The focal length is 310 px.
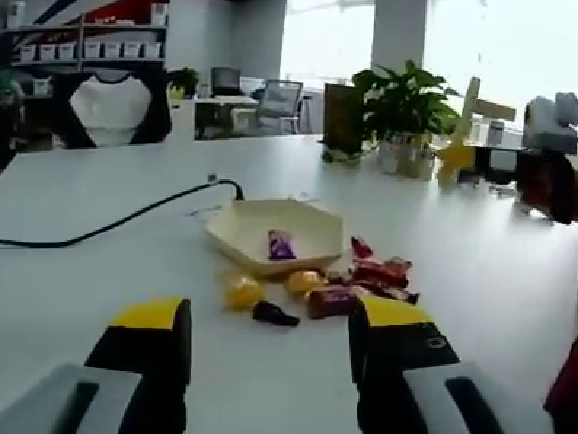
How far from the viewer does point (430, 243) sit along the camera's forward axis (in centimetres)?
51.5

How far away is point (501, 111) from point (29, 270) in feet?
6.850

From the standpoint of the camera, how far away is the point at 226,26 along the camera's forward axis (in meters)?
4.501

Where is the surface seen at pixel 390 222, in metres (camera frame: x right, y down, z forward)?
(0.204, 0.015, 0.592)

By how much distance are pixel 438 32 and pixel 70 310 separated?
293.8 centimetres

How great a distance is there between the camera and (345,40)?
2984 millimetres

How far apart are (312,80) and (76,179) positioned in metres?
3.465

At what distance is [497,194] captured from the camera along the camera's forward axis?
2.691 feet

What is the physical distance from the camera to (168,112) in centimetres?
104.6

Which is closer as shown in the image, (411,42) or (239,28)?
(411,42)

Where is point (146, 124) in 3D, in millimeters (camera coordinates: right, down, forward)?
(-525, -325, 999)

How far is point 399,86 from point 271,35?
12.752 feet

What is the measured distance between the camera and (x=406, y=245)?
508 mm

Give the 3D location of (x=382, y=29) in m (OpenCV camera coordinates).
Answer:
(0.951, -1.784, 2.491)

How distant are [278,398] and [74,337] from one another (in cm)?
20.5

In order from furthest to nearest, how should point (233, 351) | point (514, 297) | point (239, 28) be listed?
point (239, 28)
point (514, 297)
point (233, 351)

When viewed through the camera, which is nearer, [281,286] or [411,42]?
[281,286]

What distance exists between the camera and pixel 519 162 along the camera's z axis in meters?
0.260

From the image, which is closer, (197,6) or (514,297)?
(514,297)

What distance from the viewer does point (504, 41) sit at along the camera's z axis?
65.27 inches

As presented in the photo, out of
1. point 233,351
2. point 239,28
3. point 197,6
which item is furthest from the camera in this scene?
point 239,28

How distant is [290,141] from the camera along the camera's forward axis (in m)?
1.212

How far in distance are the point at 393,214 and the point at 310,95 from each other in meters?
3.248
